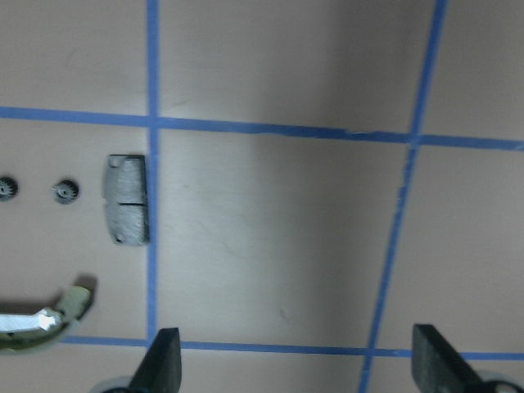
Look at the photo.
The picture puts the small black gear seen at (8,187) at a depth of 382 mm.
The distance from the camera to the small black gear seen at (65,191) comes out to 388 mm.
